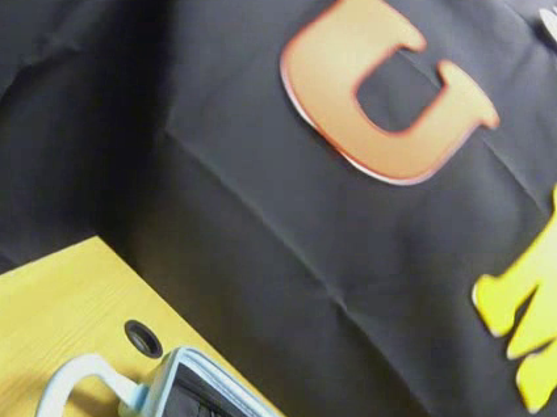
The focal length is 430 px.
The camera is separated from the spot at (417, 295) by 57.1 cm.
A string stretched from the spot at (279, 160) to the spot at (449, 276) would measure 30.1 cm.
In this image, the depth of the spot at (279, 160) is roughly 54.5 cm.
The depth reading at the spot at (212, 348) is 54.5 cm.
